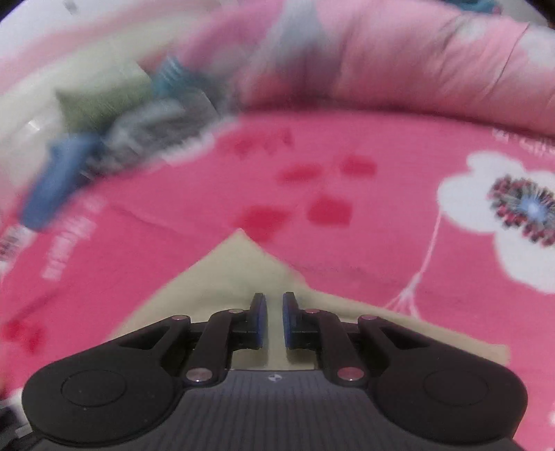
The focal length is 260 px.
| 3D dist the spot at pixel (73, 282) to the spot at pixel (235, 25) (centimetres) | 50.5 |
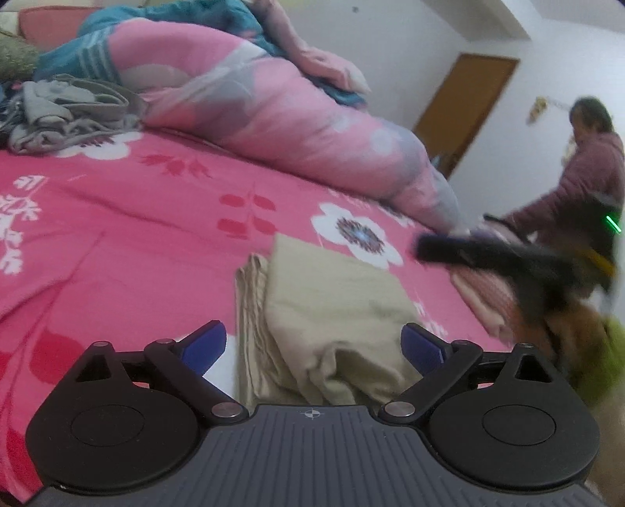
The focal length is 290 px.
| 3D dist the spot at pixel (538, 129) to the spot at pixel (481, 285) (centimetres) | 159.4 |
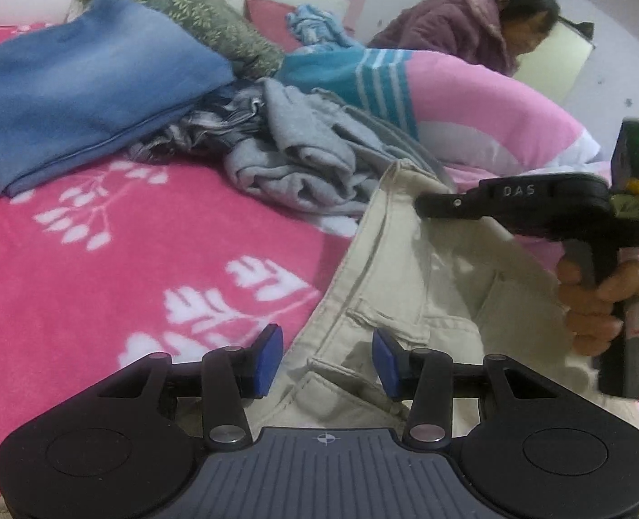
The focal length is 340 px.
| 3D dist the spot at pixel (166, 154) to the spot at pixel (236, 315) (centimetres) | 15.8 |
